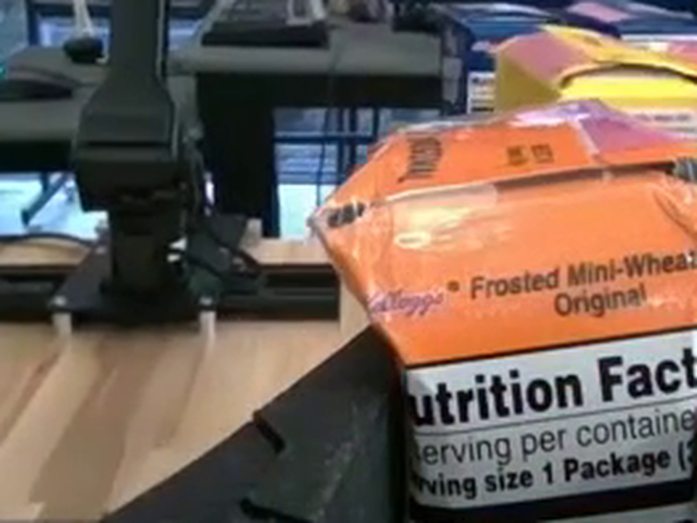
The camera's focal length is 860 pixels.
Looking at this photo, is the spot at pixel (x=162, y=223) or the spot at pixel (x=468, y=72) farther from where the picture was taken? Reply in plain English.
The spot at pixel (x=162, y=223), it's more distant.
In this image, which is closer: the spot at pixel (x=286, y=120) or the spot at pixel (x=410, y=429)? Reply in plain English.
It looks like the spot at pixel (x=410, y=429) is nearer.
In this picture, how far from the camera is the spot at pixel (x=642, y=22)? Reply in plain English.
The camera is 0.341 metres from the spot at pixel (x=642, y=22).
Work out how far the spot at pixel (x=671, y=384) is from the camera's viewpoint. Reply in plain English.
Around 0.079 metres.
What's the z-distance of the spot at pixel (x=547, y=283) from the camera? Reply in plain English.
Around 0.079 metres.
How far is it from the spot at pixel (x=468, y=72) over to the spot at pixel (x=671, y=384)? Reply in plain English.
Close to 0.277 metres.
